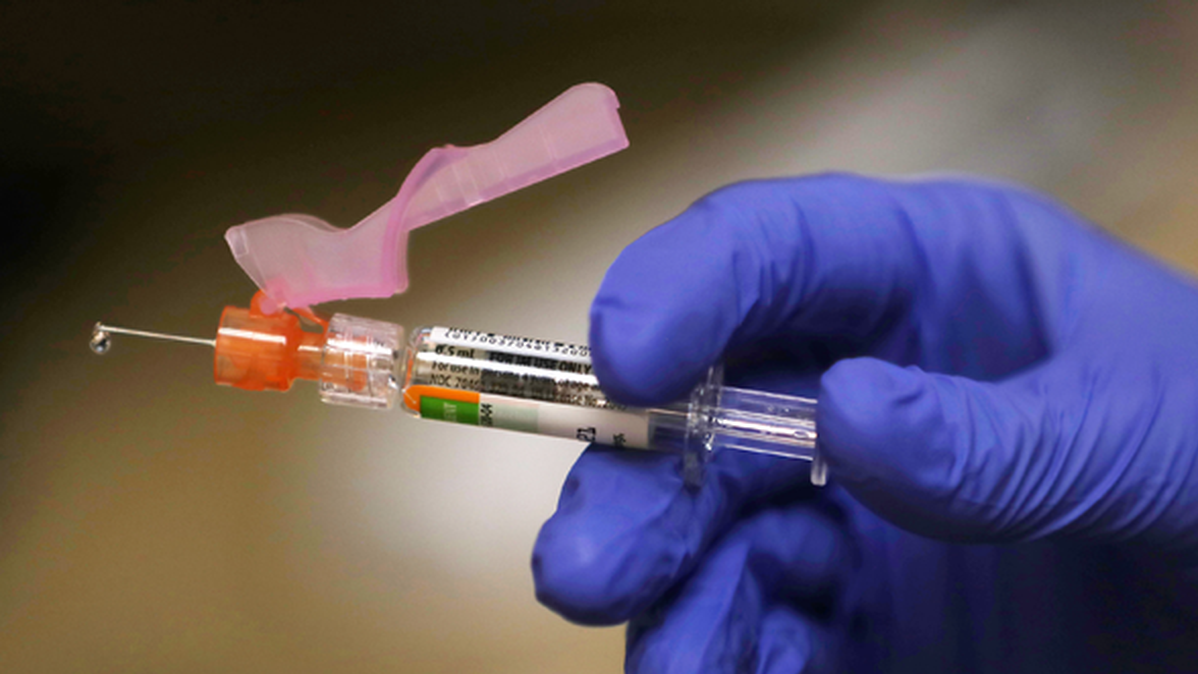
Input: Guess the length of the pink plastic cap. Answer in mm.
Output: 53
Input: Could you tell me how long the needle is in the real world, in mm?
Output: 17
Input: What size is the syringe along its longest edge, in mm?
Output: 98
Input: What is the distance between the camera and the pink plastic cap, in mm?
Output: 138
